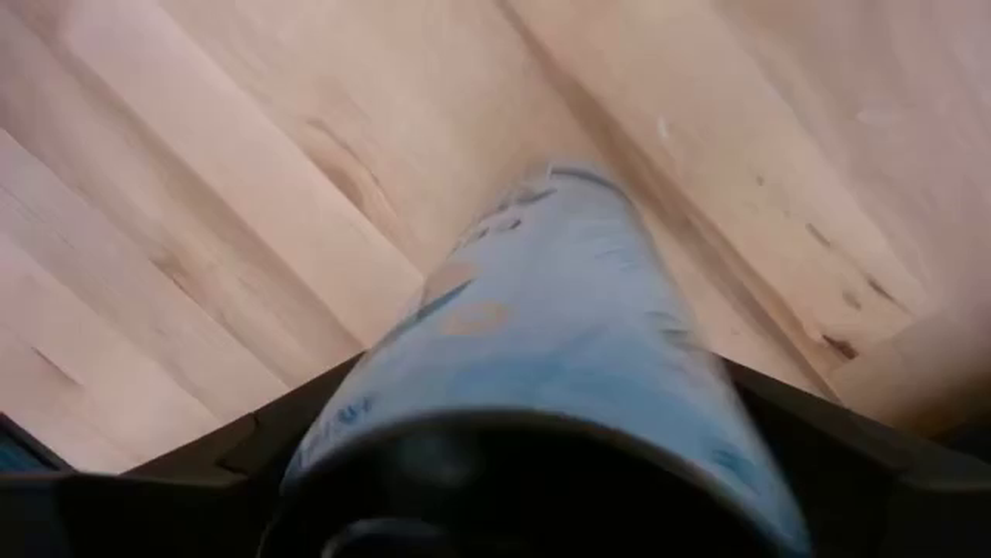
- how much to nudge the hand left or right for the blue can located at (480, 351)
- Left by 1.2 cm.
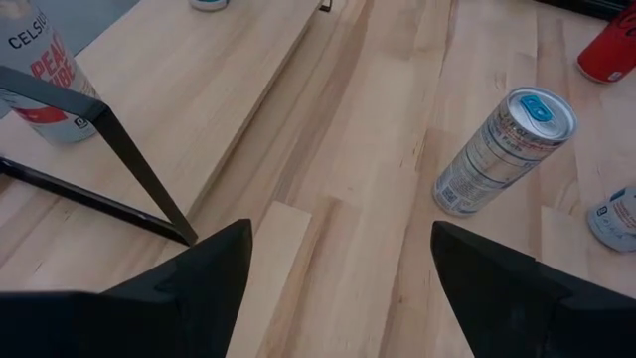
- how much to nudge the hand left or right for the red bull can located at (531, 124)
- Right by 14.1 cm.
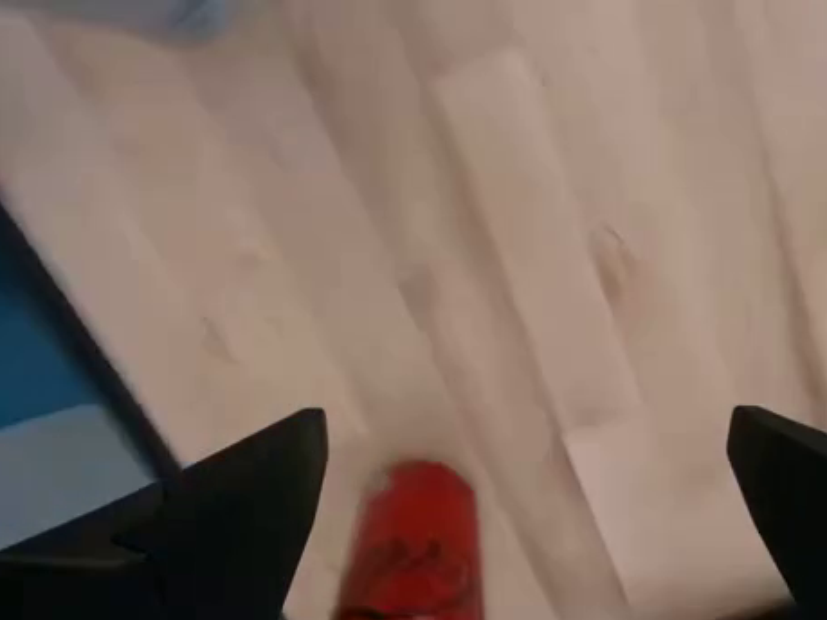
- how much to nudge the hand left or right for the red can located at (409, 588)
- Left by 3.7 cm.
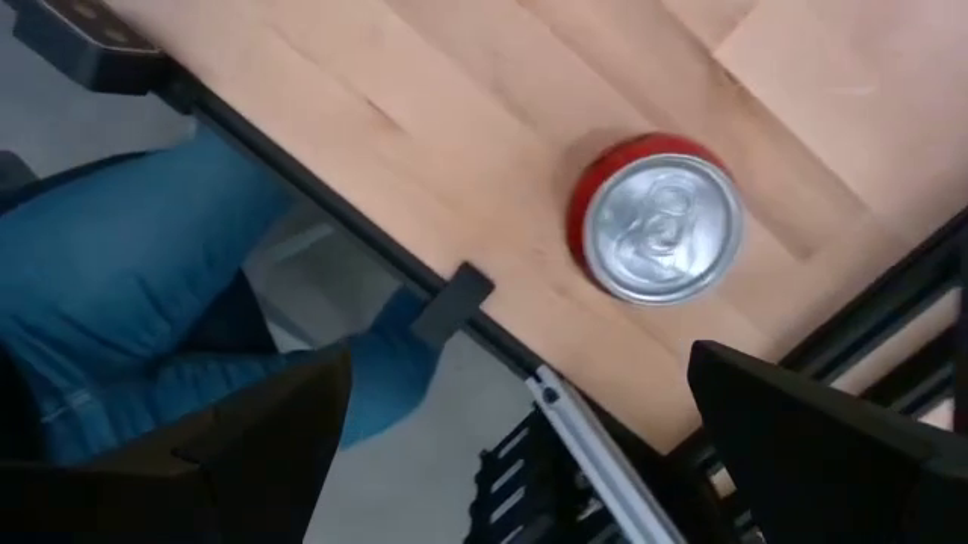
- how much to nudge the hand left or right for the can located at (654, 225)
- Right by 4.5 cm.
